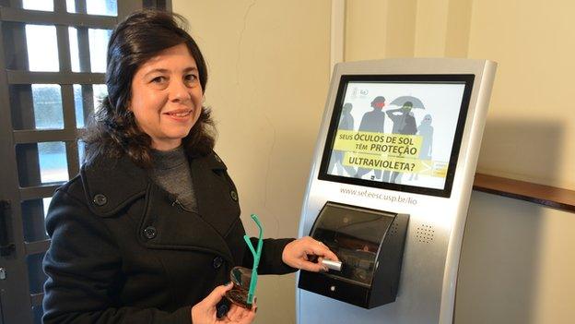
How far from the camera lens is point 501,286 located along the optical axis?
1.64m

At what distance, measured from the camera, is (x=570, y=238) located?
55.1 inches

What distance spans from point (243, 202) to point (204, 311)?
110 centimetres

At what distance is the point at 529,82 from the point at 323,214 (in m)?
0.96

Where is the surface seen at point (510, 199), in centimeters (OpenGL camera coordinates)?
(81, -14, -157)

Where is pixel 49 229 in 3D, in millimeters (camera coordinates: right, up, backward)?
(-490, -138, -892)

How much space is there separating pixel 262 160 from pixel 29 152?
910mm

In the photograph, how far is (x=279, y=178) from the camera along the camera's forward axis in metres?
2.02

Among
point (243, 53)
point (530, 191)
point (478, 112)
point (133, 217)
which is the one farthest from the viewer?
point (243, 53)

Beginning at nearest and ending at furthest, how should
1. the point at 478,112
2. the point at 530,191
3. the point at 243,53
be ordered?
the point at 478,112 → the point at 530,191 → the point at 243,53

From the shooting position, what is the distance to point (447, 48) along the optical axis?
5.99ft

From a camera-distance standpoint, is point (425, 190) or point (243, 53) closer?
point (425, 190)

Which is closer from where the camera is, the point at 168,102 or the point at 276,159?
the point at 168,102

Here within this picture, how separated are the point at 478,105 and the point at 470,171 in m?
0.17

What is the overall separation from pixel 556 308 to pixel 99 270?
1.45 meters

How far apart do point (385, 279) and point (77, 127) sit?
127 cm

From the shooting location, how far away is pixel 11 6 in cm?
148

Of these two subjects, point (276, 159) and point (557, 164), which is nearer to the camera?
point (557, 164)

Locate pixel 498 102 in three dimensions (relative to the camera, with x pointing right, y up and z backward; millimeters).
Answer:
(842, 235, -1727)

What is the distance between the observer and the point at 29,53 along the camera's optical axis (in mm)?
1544

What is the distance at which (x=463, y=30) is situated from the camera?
182cm

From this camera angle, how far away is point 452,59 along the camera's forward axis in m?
1.17

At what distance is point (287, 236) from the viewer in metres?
2.10
